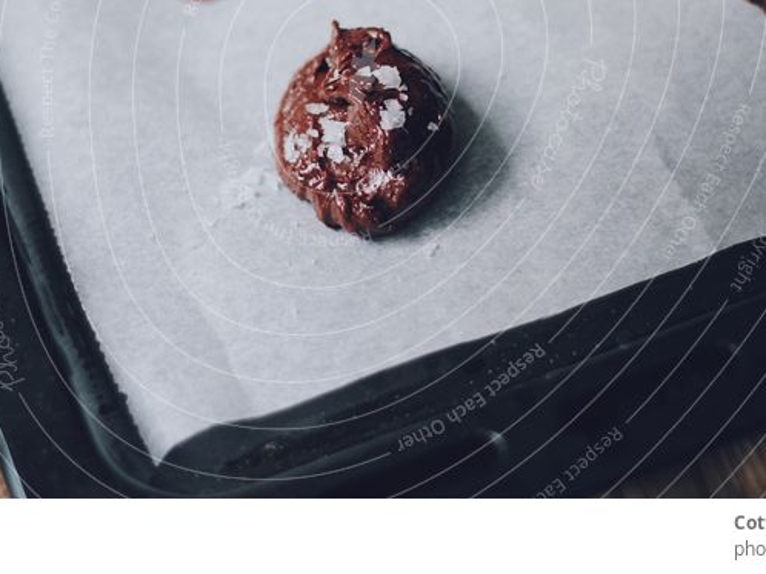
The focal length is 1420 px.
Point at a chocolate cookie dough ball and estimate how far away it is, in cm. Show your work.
Pixel: (363, 133)
Edges: (360, 234), (365, 28)
Size in the image = √((365 - 360)² + (234 - 28)²) = 206 px
Actual size ≈ 4.0 cm
Distance from the camera = focal length × actual size / size in the image = 1420 × 4.0 / 206 = 27.6 cm
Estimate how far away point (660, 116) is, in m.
0.286
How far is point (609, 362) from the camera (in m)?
0.268
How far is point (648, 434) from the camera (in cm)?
26.6
